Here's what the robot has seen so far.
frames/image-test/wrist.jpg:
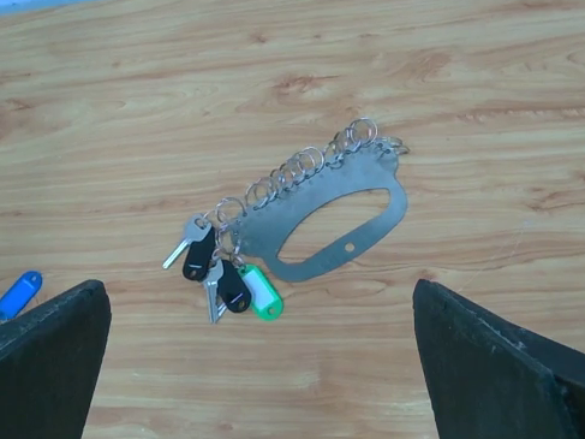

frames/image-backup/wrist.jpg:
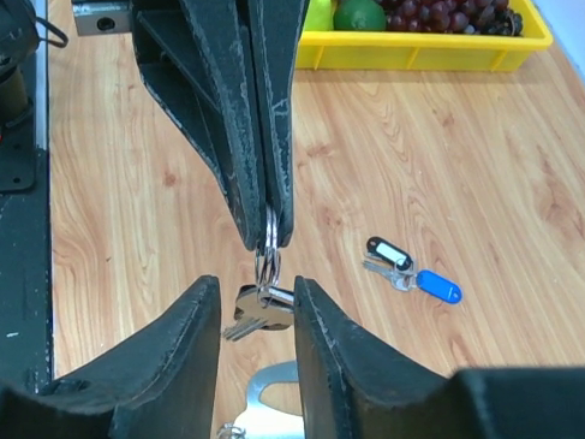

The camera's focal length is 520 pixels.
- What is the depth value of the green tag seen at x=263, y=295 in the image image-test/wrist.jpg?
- 39.4 cm.
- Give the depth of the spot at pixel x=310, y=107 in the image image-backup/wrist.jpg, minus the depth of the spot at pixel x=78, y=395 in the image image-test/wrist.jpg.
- 49.4 cm.
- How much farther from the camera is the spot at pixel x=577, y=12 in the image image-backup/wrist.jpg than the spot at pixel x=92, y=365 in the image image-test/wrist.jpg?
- 65.6 cm.
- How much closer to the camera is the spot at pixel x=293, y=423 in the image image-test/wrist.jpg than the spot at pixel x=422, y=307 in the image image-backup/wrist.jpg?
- 14.9 cm.
